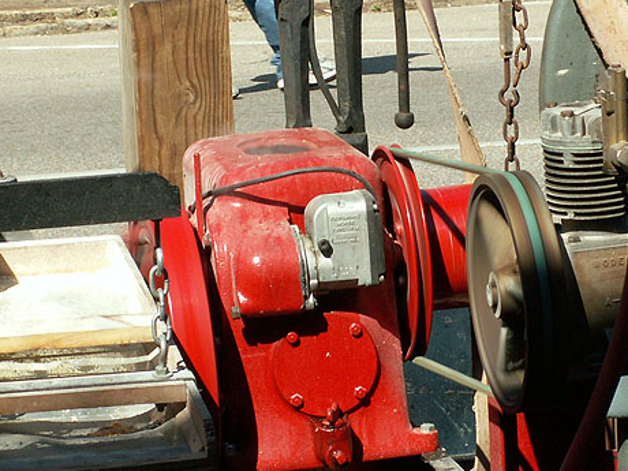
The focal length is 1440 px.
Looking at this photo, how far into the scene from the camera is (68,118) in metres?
7.93

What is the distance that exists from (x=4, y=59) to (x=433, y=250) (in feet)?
24.9

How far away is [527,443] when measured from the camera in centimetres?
246

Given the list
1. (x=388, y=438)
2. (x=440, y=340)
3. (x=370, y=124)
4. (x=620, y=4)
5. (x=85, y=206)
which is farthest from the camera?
(x=370, y=124)

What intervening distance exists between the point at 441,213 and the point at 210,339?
536 millimetres

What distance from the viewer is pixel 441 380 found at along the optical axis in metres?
3.59

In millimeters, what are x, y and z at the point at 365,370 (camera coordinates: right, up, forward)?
(99, -261, 2786)

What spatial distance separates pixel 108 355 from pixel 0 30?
8.31m

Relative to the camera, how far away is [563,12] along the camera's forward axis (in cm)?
299

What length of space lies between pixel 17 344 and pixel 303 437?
61 centimetres

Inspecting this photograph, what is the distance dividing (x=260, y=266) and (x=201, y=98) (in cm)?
123

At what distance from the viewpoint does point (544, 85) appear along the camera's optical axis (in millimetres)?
3051

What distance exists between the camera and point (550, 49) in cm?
304

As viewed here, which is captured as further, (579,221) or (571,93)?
(571,93)

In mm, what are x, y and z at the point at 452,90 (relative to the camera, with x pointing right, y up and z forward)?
(257, 268, 2667)

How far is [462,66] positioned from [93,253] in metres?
5.52

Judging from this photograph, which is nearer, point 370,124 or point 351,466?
point 351,466

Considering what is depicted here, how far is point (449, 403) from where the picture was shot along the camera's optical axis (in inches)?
142

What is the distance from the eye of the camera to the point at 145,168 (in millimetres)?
3853

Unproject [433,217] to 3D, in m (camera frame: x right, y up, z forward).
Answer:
(0.23, 0.03, 2.83)

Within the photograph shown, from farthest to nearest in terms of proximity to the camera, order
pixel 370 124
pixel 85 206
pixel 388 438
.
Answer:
pixel 370 124 → pixel 388 438 → pixel 85 206

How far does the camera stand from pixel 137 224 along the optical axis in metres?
3.52
